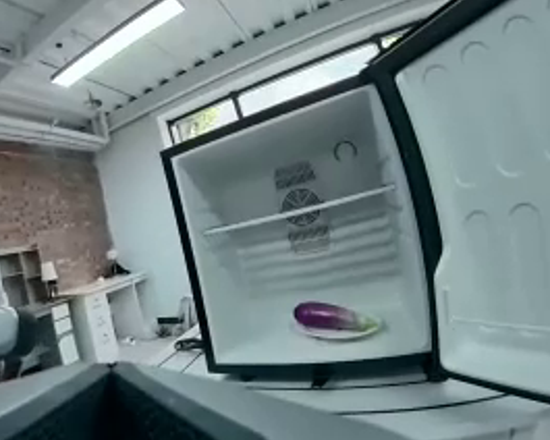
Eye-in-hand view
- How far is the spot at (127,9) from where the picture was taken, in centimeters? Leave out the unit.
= 208.3
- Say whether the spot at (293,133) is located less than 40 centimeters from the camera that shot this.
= no
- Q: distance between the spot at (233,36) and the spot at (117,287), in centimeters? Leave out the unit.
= 306.9
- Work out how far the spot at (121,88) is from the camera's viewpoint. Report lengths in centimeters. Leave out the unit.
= 329.3
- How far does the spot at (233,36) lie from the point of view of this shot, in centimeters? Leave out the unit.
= 318.6
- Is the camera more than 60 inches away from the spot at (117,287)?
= yes
